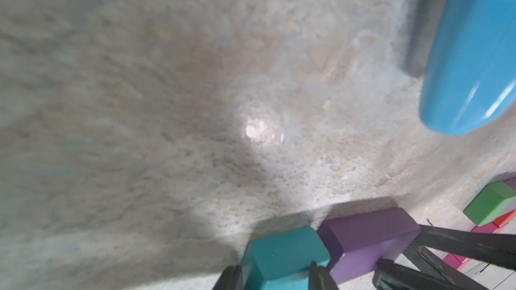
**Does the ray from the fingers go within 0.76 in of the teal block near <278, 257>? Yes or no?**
Yes.

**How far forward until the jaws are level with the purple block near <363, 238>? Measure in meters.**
Approx. 0.018 m.

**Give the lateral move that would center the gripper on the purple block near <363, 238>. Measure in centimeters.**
3.7 cm to the right.

